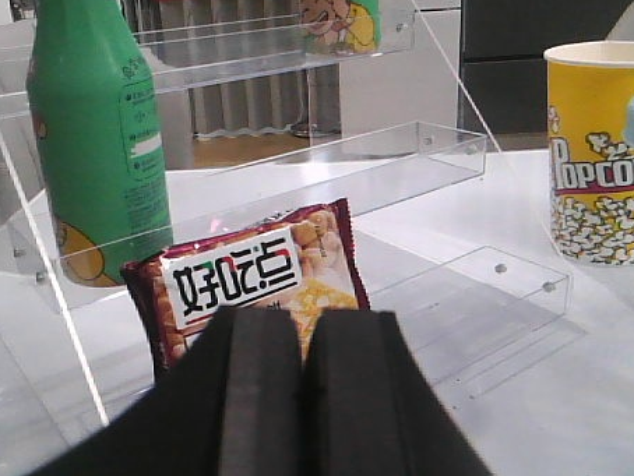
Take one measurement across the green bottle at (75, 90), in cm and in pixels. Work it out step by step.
Real size ≈ 6.2 cm
Endpoints: (30, 98), (151, 78)
Size in pixels = √((151 - 30)² + (98 - 78)²) = 123 px
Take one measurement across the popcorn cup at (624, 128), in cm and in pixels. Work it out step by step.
Real size ≈ 19.4 cm
Endpoints: (624, 42), (624, 264)
Size in pixels = 264 - 42 = 222 px
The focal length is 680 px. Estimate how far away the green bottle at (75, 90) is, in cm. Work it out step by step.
Distance from the camera = focal length × real size / size in pixels = 680 × 6.2 / 123 = 34.3 cm
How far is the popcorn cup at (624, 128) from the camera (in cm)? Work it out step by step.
Distance from the camera = focal length × real size / size in pixels = 680 × 19.4 / 222 = 59.4 cm
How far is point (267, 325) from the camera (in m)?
0.11
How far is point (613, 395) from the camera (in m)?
0.43
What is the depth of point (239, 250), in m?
0.37
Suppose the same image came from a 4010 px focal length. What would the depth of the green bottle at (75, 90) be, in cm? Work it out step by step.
Distance from the camera = focal length × real size / size in pixels = 4010 × 6.2 / 123 = 202.1 cm
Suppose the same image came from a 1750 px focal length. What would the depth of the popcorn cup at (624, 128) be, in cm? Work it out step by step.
Distance from the camera = focal length × real size / size in pixels = 1750 × 19.4 / 222 = 152.9 cm
